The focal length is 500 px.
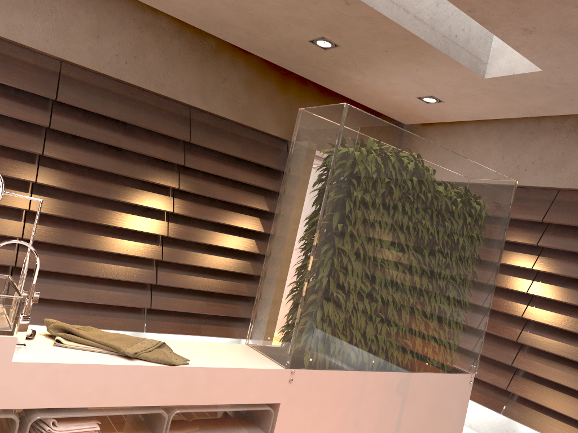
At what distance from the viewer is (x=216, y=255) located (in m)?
4.19

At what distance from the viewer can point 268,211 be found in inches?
172

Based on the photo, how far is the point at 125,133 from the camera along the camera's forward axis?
12.0ft

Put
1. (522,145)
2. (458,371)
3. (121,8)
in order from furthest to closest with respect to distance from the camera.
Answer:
(522,145)
(121,8)
(458,371)

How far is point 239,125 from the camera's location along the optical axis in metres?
4.30

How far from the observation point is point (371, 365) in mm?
2485

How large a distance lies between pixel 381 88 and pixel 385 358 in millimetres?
2343

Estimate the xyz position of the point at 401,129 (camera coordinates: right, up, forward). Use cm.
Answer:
(54, 42, 243)

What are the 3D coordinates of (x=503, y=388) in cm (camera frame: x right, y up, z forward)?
(165, -133, 385)

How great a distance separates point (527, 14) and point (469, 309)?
5.25ft

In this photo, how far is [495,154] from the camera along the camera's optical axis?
440cm

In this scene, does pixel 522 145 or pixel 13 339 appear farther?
pixel 522 145

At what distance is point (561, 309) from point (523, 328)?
0.33 metres

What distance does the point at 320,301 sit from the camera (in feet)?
7.39

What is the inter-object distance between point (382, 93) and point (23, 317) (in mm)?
3294

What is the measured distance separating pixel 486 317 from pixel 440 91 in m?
1.76

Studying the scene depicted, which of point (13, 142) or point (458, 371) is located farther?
point (13, 142)

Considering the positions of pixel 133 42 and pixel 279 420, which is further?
pixel 133 42

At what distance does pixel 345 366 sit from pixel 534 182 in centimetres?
260

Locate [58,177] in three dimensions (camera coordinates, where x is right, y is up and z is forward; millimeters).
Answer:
(-1569, 268, 3415)

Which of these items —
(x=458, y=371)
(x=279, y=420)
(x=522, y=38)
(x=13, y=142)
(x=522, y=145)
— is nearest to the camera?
(x=279, y=420)

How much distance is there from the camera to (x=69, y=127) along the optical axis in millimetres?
3401

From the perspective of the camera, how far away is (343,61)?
3653 millimetres
